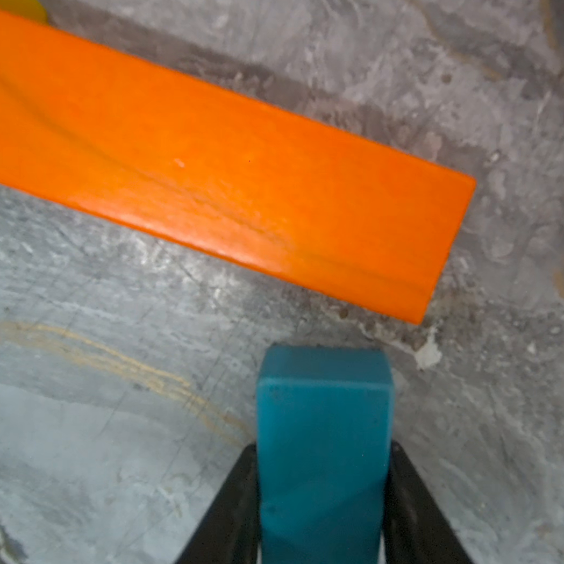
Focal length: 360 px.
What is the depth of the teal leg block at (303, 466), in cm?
7.8
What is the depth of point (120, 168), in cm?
6.7
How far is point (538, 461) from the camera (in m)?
0.095
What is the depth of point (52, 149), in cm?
6.7
